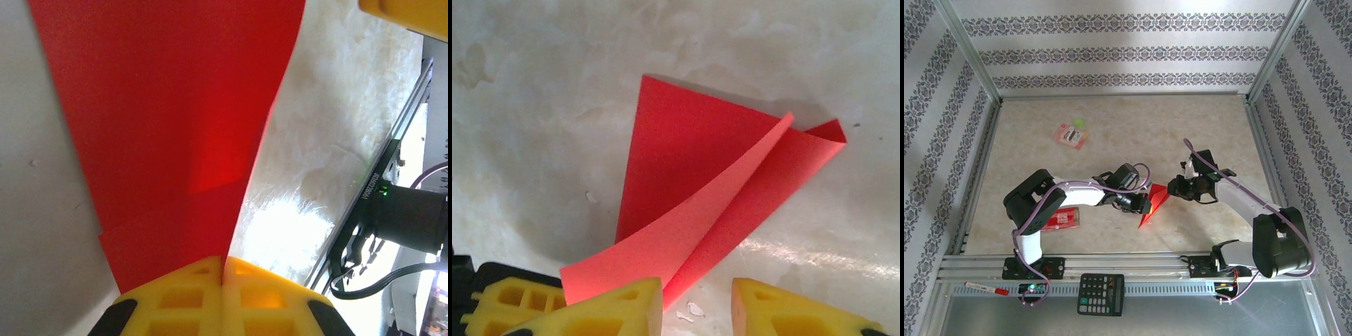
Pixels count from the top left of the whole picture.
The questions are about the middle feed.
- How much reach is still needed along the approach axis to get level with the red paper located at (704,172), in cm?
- 6.1 centimetres.
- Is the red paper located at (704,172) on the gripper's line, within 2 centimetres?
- Yep.
